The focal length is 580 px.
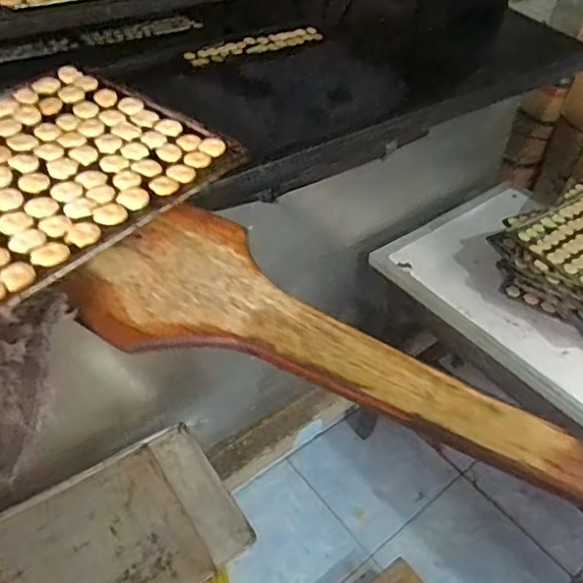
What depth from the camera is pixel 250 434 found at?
5.632ft

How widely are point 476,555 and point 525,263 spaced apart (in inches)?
37.68

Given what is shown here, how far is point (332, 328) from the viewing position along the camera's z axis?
572mm

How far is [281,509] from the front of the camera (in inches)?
70.30

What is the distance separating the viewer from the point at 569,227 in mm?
1383

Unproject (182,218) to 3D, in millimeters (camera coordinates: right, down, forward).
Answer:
(-123, -83, 661)

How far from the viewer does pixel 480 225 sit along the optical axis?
154.0 centimetres

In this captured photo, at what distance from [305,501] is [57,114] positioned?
139.6cm

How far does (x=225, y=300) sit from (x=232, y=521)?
770 mm

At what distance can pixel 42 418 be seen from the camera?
0.489 meters

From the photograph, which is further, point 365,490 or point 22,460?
point 365,490

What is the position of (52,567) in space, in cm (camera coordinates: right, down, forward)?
(-44.3, 51.2, 114.6)

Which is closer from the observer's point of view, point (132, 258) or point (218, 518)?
point (132, 258)

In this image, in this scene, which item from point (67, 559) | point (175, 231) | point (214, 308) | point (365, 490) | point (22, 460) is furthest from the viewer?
point (365, 490)

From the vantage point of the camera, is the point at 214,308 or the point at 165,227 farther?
the point at 165,227

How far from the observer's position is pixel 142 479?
1.291 metres

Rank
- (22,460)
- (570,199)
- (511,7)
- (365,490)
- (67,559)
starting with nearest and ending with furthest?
(22,460) < (67,559) < (511,7) < (570,199) < (365,490)

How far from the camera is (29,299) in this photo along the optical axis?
0.539m

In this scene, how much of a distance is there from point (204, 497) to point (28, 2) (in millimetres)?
981

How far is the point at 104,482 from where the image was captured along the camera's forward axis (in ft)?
4.161

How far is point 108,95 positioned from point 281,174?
26.1 centimetres

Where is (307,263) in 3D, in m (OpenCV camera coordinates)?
(0.045, -0.079, 1.643)

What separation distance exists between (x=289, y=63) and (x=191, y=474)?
2.848ft
